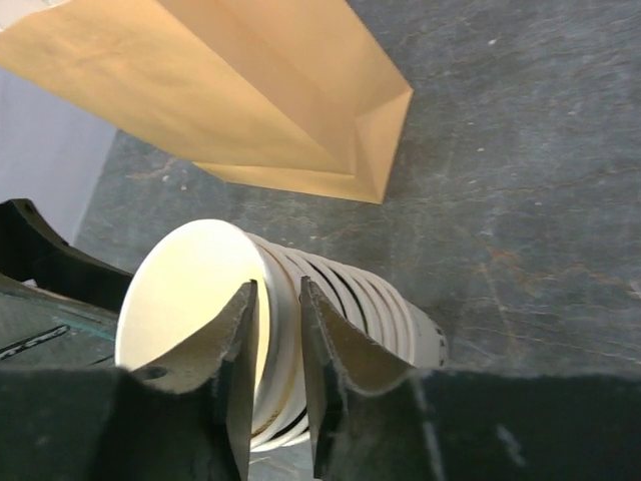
Query: Which object, pixel x=28, y=121 or pixel x=521, y=319, has more distance to the camera?
Result: pixel x=28, y=121
Query: Which object, pixel x=373, y=214 or pixel x=323, y=29, has more distance to the camera?
Result: pixel x=373, y=214
Query: Which object, pixel x=167, y=78 or pixel x=402, y=256, has more distance to the camera?
Result: pixel x=402, y=256
Query: How far is pixel x=339, y=144 from where the picture was taken in centimeters?
Result: 32.8
Query: Distance, pixel x=28, y=121 to pixel x=521, y=319 in centimeters?
Result: 73.8
Query: Q: distance between pixel x=339, y=144 and pixel x=167, y=78 in centimeters?
Result: 13.1
